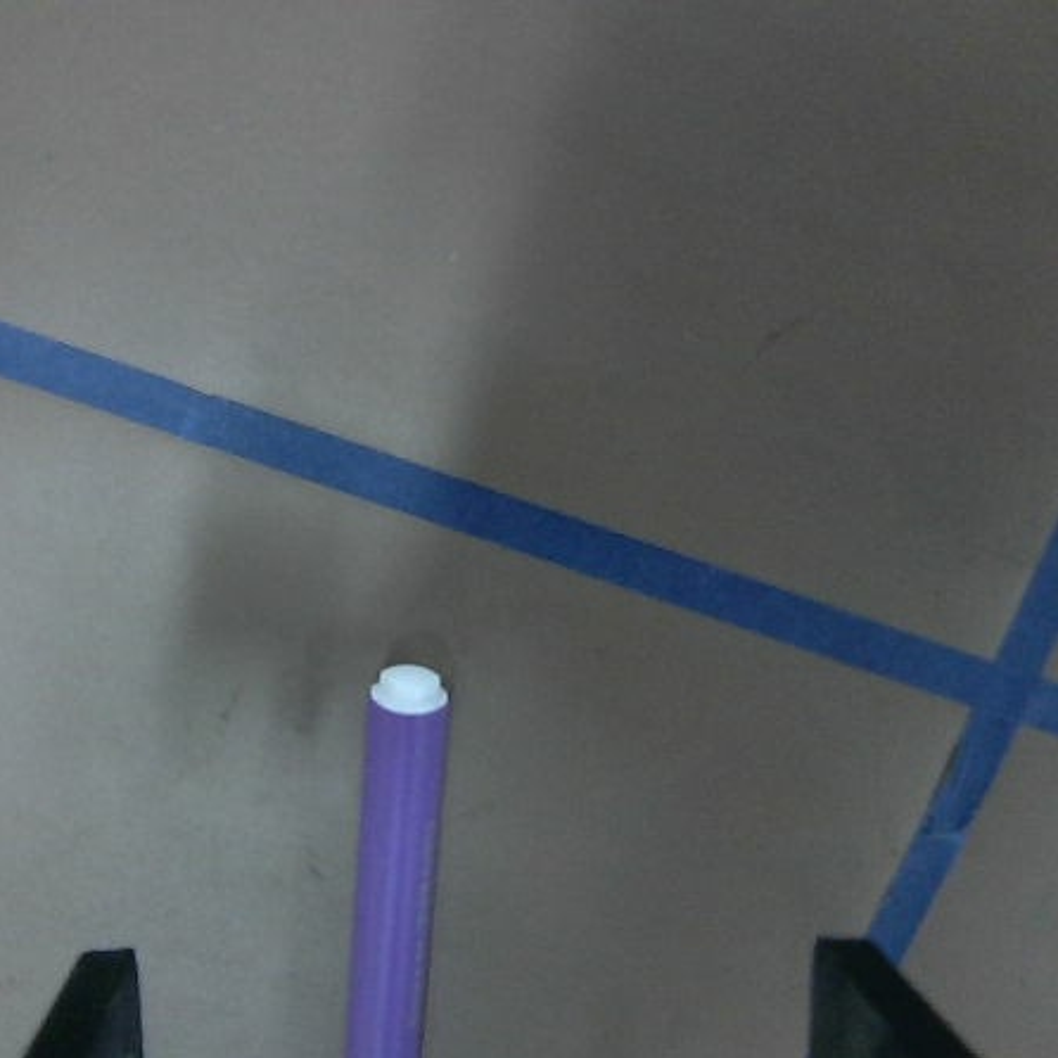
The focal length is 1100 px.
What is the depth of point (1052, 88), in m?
0.195
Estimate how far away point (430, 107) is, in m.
0.198
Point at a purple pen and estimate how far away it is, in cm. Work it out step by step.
Position in the image: (406, 712)
Edge pixels: (357, 899), (430, 905)
Apparent size = √((430 - 357)² + (905 - 899)²) = 73 px
Real size ≈ 1.5 cm
Distance from the camera = focal length × real size / apparent size = 1100 × 1.5 / 73 = 22.6 cm
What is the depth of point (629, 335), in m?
0.206
